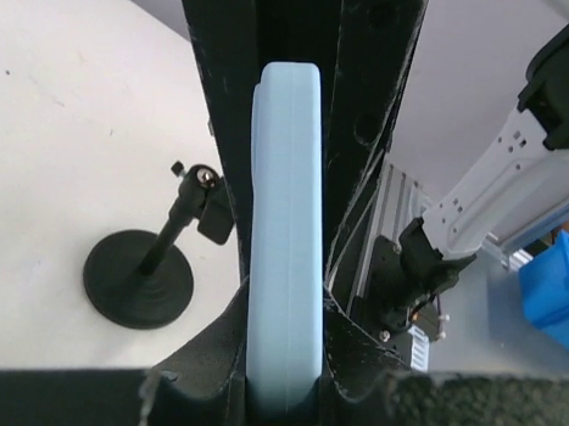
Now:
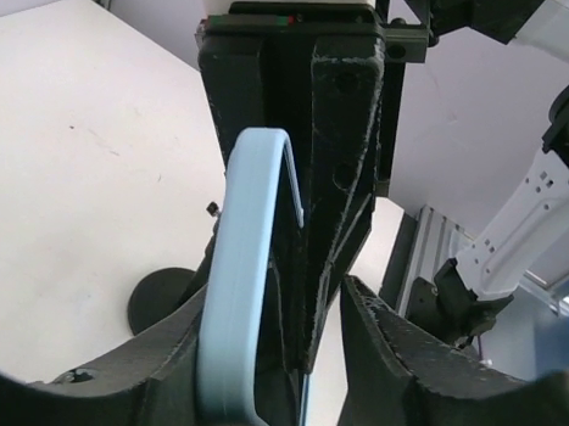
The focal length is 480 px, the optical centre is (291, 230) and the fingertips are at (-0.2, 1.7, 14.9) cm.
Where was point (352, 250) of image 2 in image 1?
[359, 212]
